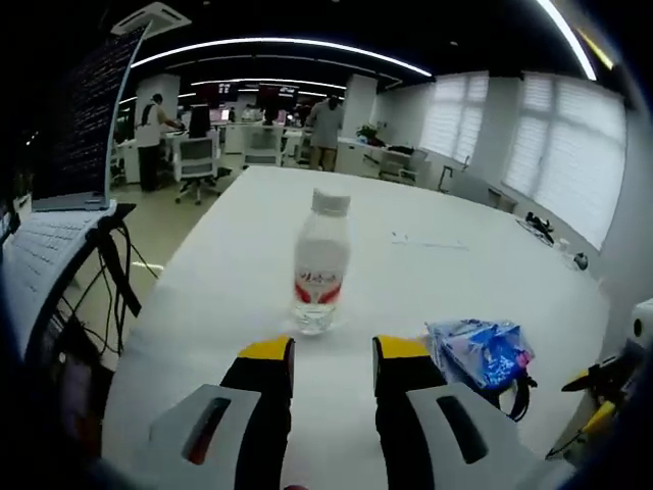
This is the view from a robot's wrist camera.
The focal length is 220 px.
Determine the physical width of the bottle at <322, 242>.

~5.0 centimeters.

